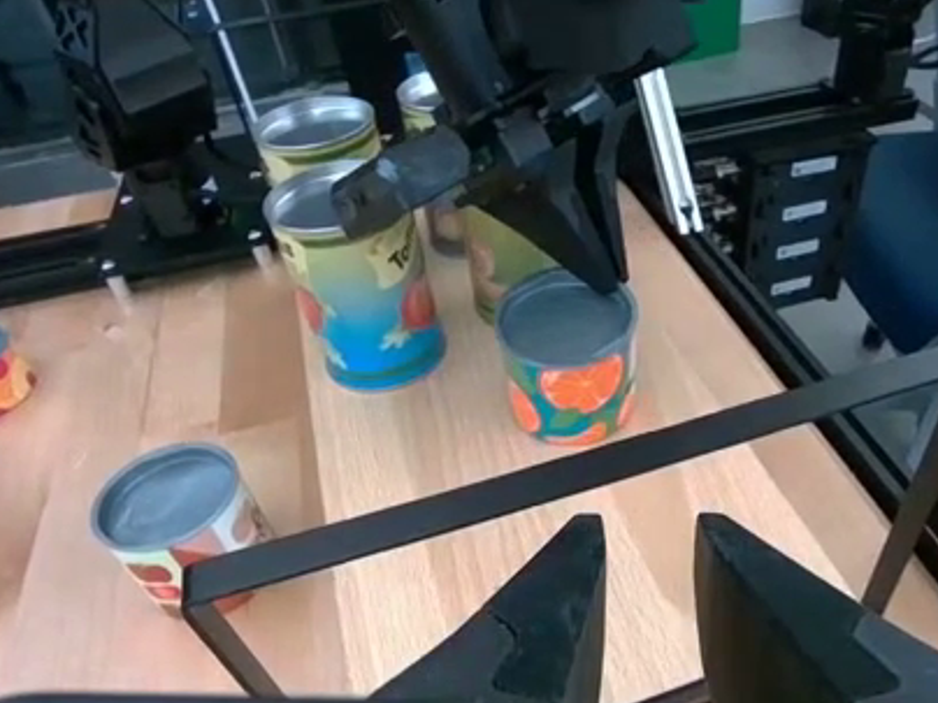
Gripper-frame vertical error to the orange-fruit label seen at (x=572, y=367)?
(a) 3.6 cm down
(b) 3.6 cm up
a
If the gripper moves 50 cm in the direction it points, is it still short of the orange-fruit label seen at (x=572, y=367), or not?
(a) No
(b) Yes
a
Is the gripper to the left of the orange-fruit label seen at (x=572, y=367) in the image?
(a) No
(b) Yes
a
